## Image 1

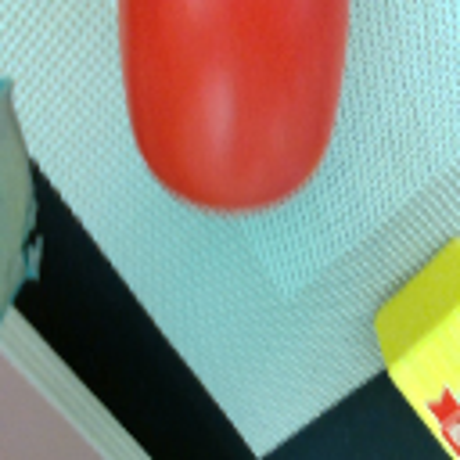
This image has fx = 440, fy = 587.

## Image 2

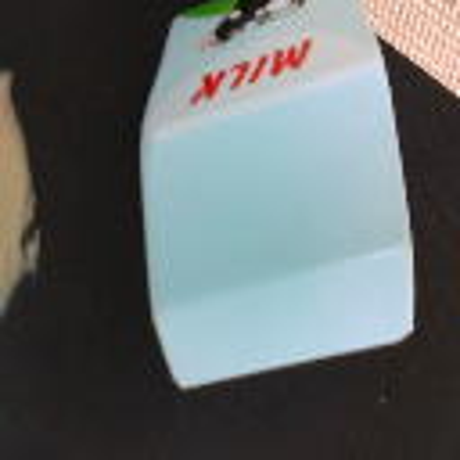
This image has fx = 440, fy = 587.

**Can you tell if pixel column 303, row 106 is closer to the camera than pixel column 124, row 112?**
Yes.

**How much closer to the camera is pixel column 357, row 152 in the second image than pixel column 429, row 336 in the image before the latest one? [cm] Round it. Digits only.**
6

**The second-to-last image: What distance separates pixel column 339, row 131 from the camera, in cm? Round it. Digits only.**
13

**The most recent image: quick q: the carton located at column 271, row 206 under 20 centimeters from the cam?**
Yes.

